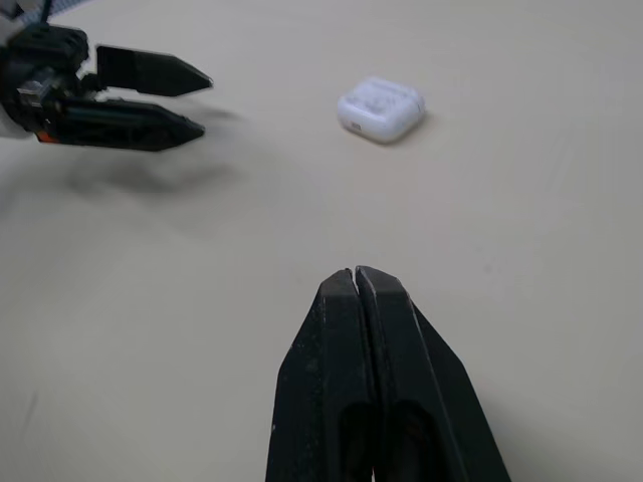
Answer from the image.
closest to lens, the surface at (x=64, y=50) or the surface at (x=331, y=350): The surface at (x=331, y=350)
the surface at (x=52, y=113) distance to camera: 22.9 cm
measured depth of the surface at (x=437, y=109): 26.3 cm
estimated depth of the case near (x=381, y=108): 25.3 cm
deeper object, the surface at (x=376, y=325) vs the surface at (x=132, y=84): The surface at (x=132, y=84)
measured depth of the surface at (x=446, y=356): 6.7 cm
